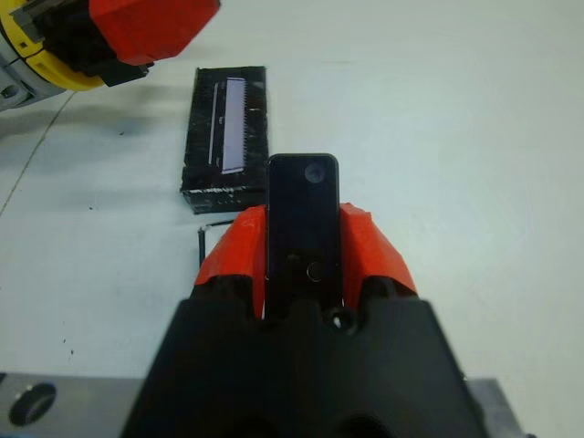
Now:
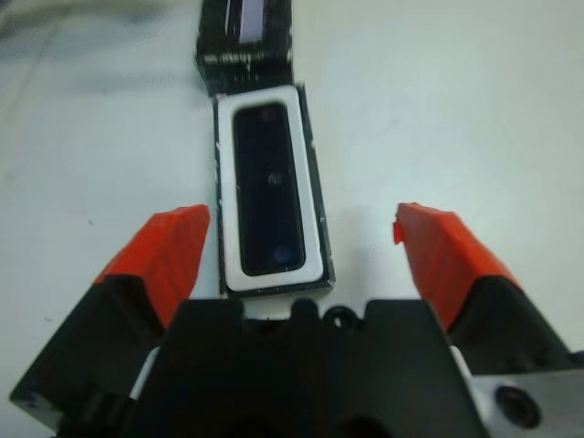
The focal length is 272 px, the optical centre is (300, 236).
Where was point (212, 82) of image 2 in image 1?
[197, 205]
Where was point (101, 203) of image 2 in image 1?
[85, 329]
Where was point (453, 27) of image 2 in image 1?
[410, 144]
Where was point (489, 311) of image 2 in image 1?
on the gripper
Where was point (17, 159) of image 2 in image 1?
[1, 280]
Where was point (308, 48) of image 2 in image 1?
hidden
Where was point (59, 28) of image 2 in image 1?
[46, 139]
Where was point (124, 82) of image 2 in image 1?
[111, 198]
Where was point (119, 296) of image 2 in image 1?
on the gripper
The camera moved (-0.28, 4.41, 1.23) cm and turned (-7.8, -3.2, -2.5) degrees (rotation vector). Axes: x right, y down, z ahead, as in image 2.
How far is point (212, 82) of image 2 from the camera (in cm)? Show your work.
In image 1: (197, 205)
Lens distortion: small
Without the rotation = (197, 205) rotated by (7.8, 3.2, 2.5) degrees = (214, 163)
Disparity in y = 163 - 82 = 81 px
Pixels from centre = 163 - 236 = -73 px
Depth = (focal length * move down - pixels from centre * move ahead) / disparity = (272 * 4.41 - (-73) * 1.23) / 81 = (1199.52 - (-89.79)) / 81 = 1289.31 / 81 = 15.9 cm
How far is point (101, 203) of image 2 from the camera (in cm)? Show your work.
In image 1: (85, 329)
Lens distortion: small
Without the rotation = (85, 329) rotated by (7.8, 3.2, 2.5) degrees = (112, 278)
Disparity in y = 278 - 203 = 75 px
Pixels from centre = 278 - 236 = 42 px
Depth = (focal length * move down - pixels from centre * move ahead) / disparity = (272 * 4.41 - 42 * 1.23) / 75 = (1199.52 - 51.66) / 75 = 1147.86 / 75 = 15.3 cm
